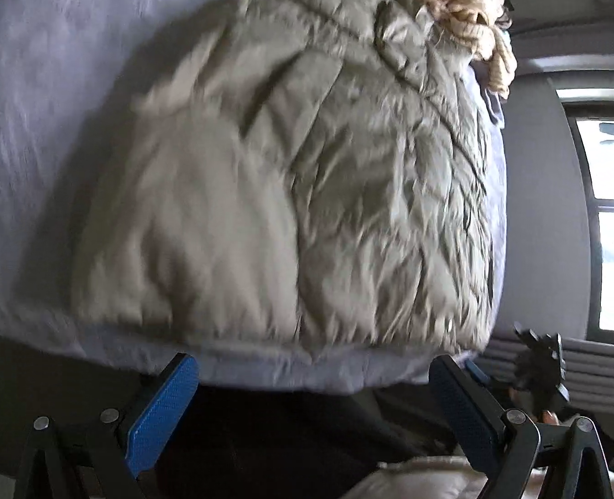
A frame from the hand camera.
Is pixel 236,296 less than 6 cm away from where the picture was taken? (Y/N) N
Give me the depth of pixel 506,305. 100.1 cm
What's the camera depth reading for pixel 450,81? 36.4 cm
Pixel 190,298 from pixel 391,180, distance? 14.9 cm
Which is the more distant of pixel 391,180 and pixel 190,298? Pixel 391,180
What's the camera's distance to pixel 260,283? 13.7 cm
